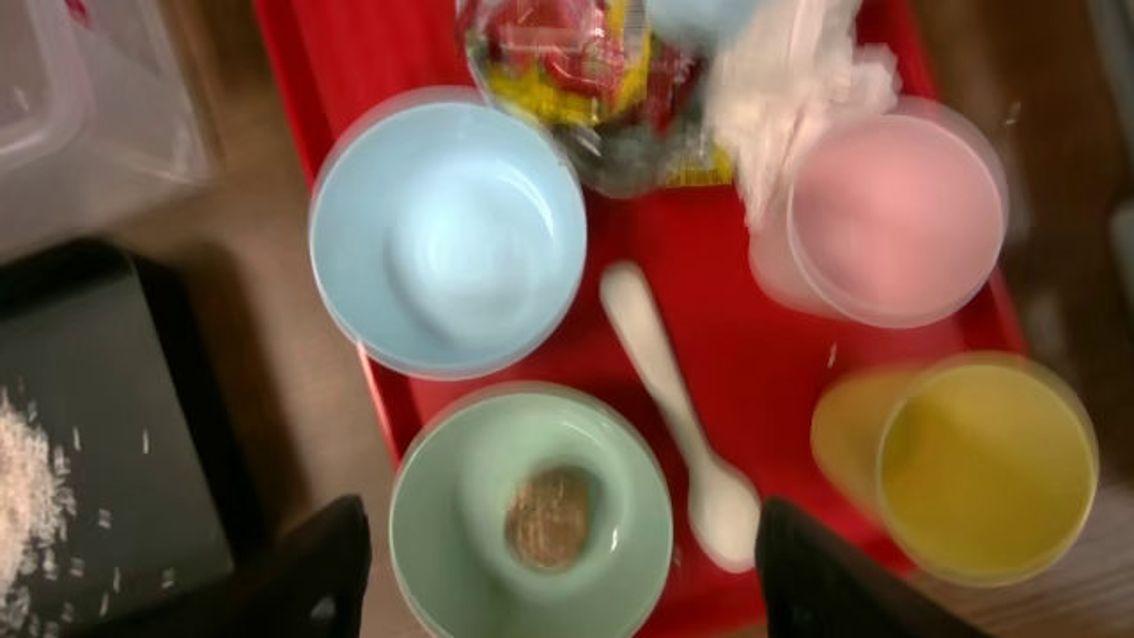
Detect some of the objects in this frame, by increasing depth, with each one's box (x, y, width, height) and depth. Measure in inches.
- pink cup: [751, 101, 255, 227], 8.0 in
- clear plastic container: [0, 0, 211, 257], 8.6 in
- yellow cup: [812, 353, 287, 234], 8.9 in
- crumpled white tissue: [705, 0, 193, 232], 9.2 in
- brown round food: [505, 468, 85, 103], 10.3 in
- beige spoon: [601, 262, 159, 310], 10.8 in
- light green bowl: [390, 385, 283, 253], 10.9 in
- red tray: [257, 0, 765, 636], 11.2 in
- light blue bowl: [310, 96, 276, 283], 11.4 in
- black tray: [0, 241, 266, 393], 11.6 in

